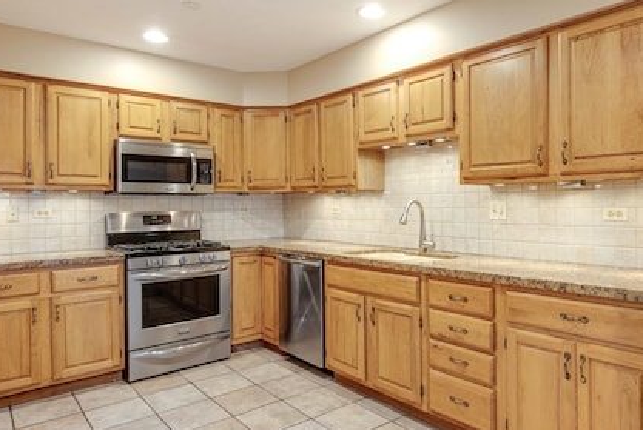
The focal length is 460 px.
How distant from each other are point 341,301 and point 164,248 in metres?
1.52

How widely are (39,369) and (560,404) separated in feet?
10.3

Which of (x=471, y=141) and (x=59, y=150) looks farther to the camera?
(x=59, y=150)

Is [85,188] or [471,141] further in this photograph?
[85,188]

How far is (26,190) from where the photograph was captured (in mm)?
3533

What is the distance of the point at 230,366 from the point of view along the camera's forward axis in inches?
148

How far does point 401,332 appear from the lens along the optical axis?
2.78 metres

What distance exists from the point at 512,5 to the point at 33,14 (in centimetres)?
306

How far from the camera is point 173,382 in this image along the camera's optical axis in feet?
11.4

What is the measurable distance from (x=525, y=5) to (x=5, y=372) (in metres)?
3.80

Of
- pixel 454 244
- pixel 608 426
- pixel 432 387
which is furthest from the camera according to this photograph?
pixel 454 244

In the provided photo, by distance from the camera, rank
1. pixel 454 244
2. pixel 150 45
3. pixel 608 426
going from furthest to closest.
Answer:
pixel 150 45 → pixel 454 244 → pixel 608 426

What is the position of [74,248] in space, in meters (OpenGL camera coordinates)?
(-1.93, -0.26, -3.79)

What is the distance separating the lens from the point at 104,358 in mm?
3411

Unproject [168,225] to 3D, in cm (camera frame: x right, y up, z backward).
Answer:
(-133, -9, -417)

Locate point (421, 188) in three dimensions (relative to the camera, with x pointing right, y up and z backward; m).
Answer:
(0.76, 0.20, -3.40)

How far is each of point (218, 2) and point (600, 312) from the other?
9.00 ft

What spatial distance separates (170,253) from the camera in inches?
143

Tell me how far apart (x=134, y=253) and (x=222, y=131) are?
1392mm

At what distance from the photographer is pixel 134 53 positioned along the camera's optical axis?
388 cm

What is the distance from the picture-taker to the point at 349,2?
2.91m

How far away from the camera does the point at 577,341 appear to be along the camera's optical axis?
6.28 feet

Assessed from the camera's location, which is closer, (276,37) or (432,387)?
(432,387)
